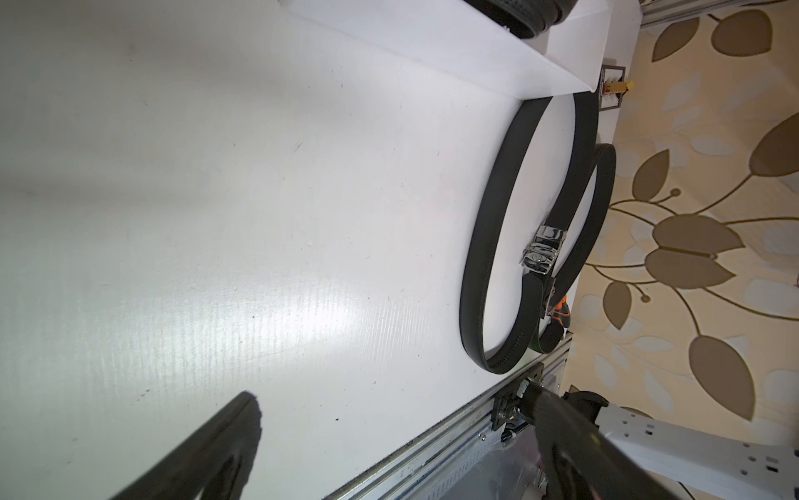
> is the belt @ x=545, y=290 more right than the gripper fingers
Yes.
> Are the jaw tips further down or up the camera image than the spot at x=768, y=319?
Down.
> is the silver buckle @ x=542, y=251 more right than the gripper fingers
Yes.
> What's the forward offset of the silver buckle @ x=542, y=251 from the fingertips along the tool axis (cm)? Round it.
Approx. 33 cm.
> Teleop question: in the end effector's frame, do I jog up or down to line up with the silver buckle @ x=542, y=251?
Down.
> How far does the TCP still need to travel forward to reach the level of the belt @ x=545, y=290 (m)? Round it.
0.31 m.
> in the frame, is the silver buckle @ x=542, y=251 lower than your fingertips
No.
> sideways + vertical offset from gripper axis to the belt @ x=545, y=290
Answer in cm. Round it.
24 cm to the right / 17 cm down.
